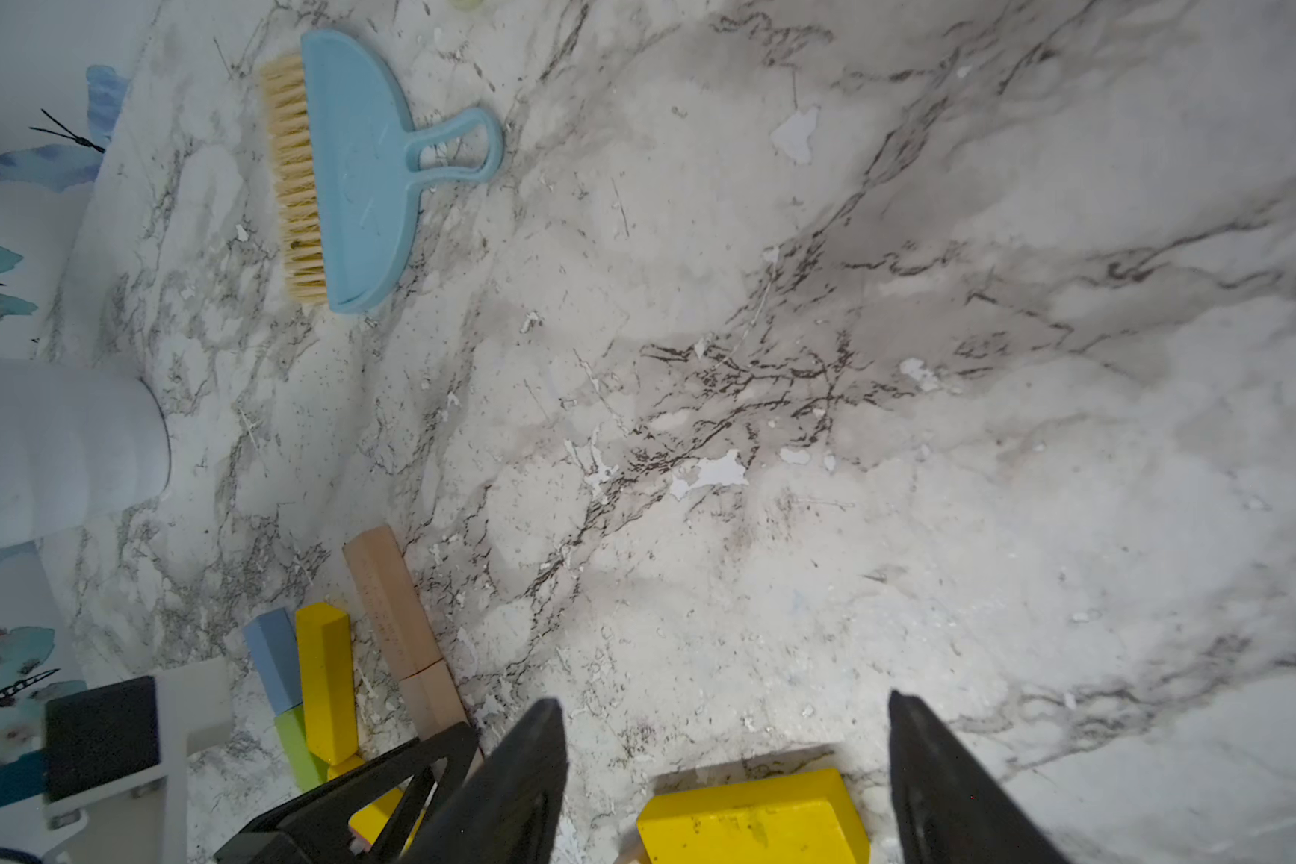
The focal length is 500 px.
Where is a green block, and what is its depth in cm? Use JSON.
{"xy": [293, 729], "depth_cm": 32.6}
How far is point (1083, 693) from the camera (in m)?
0.146
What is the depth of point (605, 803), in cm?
23.7
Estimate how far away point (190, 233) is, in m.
0.326
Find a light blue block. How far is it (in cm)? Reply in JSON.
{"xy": [269, 629], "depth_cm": 32.8}
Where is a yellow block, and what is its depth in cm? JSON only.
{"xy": [777, 832], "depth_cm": 18.1}
